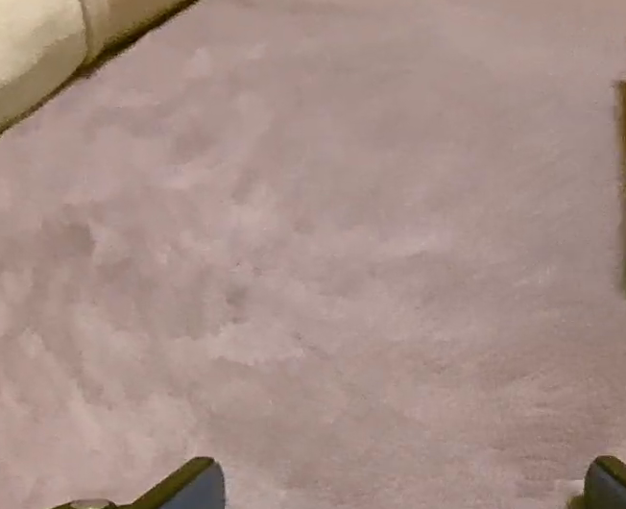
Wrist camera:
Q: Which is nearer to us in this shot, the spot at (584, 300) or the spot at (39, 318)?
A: The spot at (584, 300).
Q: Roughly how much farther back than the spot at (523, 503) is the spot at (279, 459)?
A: 1.1in.
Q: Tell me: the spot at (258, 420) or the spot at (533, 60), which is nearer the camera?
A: The spot at (258, 420).
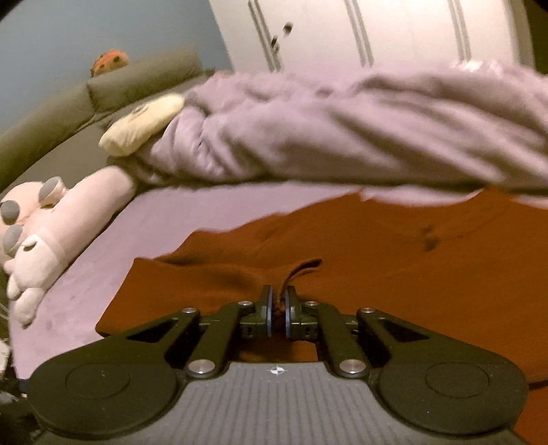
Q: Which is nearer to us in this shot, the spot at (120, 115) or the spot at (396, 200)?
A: The spot at (396, 200).
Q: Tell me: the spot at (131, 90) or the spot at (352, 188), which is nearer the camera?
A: The spot at (352, 188).
